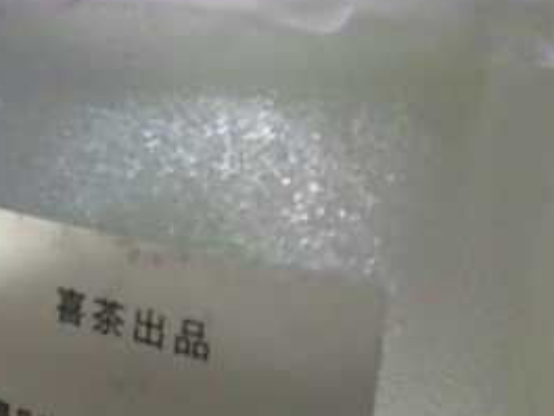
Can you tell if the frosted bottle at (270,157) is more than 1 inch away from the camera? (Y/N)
Y

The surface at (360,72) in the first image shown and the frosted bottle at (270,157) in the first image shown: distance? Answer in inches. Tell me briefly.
~0.3 inches

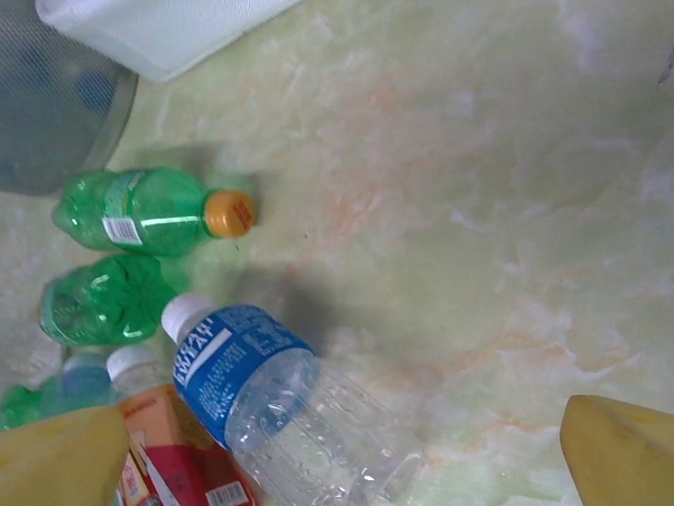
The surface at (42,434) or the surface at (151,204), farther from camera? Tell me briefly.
The surface at (151,204), by depth.

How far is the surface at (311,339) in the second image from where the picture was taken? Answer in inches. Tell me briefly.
Depth: 10.0 inches.

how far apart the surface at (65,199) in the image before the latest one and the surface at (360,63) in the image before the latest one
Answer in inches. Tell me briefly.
~0.9 inches

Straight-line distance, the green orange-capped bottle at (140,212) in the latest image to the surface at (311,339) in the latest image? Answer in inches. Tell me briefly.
roughly 5.2 inches

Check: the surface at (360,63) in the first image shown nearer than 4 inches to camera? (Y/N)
Y

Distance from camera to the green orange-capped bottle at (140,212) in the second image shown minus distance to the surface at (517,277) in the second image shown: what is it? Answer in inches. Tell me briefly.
3.0 inches behind.

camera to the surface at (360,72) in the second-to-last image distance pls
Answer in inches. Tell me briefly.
About 2.2 inches.

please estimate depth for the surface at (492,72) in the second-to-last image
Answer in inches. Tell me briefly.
That's 2.3 inches.

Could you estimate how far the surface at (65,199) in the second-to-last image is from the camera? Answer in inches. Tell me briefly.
I'd say 2.4 inches.

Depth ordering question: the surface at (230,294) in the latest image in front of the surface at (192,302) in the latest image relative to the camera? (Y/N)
N

